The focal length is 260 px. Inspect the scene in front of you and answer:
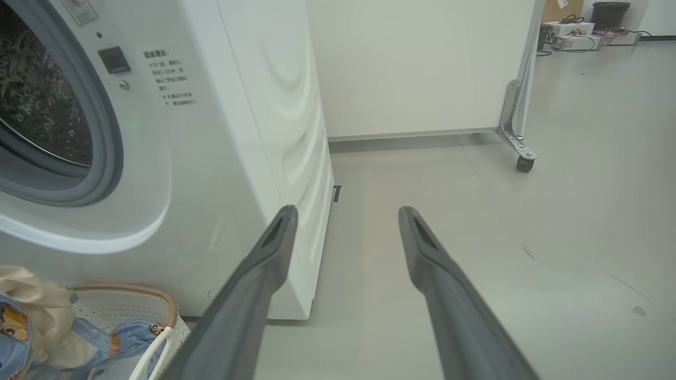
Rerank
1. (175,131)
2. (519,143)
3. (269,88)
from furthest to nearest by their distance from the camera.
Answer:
(519,143) > (269,88) > (175,131)

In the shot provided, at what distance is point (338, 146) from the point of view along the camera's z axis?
3.420ft

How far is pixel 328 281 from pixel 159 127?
0.431 meters

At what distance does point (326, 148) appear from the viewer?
2.254ft

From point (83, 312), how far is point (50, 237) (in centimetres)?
16.1

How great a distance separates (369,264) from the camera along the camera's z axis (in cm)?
57.2

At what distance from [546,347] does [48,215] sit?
79.8 centimetres

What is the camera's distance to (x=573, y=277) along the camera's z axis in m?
0.486

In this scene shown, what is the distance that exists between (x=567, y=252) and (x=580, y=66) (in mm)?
1716

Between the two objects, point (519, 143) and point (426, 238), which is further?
point (519, 143)

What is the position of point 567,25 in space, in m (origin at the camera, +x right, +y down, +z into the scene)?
(1.827, -1.292, 1.924)

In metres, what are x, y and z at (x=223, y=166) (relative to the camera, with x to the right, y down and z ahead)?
(-0.115, -0.022, 0.260)

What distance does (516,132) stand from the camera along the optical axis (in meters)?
0.872

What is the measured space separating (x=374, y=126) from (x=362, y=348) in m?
0.679

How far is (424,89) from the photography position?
808mm

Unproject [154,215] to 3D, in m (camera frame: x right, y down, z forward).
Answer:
(-0.238, 0.035, 0.332)

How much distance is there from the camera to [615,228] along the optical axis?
566mm

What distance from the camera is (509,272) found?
0.518 m

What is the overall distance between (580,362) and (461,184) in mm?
479

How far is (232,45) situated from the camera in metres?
0.236

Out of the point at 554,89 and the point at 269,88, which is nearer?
the point at 269,88

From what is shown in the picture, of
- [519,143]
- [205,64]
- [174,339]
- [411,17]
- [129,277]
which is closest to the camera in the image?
[205,64]

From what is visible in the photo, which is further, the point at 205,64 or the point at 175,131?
the point at 175,131
